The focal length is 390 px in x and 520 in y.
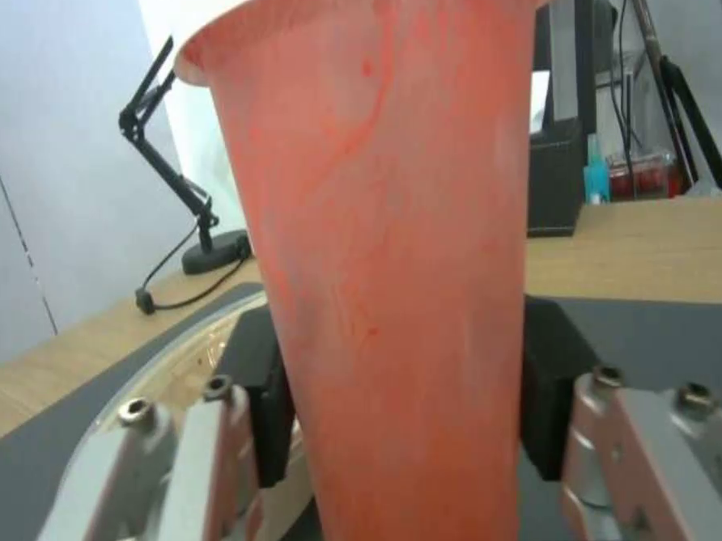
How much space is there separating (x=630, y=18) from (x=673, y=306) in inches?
96.26

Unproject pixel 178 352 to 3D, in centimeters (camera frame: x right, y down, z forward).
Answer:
(-13.0, 4.4, 28.1)

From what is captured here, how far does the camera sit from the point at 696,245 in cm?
40.0

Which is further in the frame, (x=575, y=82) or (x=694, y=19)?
(x=694, y=19)

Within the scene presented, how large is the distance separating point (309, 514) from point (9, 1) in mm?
1155

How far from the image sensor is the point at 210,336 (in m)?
0.298

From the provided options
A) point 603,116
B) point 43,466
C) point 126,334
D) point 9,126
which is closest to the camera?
point 43,466

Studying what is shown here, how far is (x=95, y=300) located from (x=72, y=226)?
155 mm

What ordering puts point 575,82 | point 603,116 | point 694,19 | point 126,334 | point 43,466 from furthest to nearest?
point 694,19, point 603,116, point 575,82, point 126,334, point 43,466

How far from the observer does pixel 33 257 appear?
96.1 centimetres

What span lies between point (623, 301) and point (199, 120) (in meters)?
1.029

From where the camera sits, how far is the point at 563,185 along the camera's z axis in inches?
18.60

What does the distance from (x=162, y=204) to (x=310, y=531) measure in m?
1.083

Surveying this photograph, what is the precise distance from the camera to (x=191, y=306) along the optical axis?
23.60 inches

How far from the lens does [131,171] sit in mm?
1068

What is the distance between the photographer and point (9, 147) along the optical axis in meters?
0.912

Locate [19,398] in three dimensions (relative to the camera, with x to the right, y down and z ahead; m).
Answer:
(-0.411, 0.115, 0.473)

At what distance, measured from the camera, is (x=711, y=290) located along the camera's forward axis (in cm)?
32.7

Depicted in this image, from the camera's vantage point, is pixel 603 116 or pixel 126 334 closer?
pixel 126 334

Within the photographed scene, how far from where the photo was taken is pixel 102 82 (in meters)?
1.006

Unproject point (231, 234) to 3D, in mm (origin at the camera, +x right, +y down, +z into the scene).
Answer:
(-275, -57, 834)

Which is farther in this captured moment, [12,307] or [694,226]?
[12,307]

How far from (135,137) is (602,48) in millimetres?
1494
